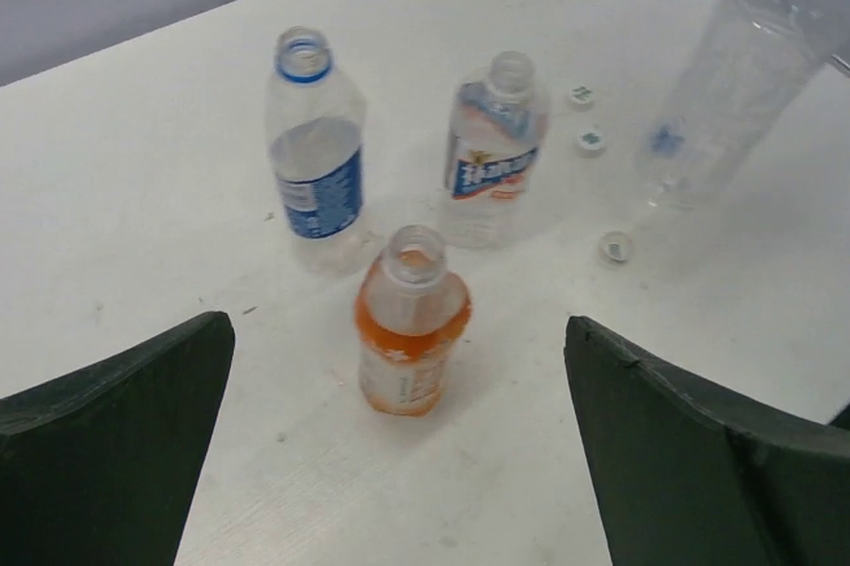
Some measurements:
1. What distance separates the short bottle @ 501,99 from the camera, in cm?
about 36.0 cm
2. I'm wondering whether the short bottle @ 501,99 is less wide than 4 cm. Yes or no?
no
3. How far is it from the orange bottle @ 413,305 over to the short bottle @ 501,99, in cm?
about 16.3 cm
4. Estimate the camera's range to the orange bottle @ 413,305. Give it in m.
about 0.272 m
